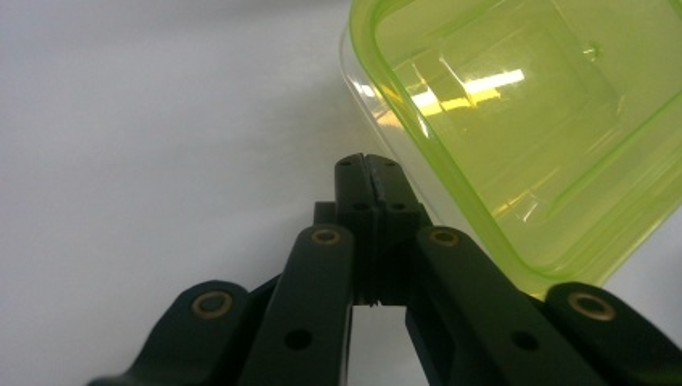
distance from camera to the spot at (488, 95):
16.6 cm
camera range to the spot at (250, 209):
12.9 cm
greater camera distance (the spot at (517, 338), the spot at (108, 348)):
the spot at (108, 348)
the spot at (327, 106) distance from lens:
13.9 cm
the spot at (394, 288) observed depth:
8.8 cm
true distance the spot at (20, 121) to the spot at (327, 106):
10.5 cm
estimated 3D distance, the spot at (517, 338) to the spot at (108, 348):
12.3 cm
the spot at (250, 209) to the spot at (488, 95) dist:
12.2 cm
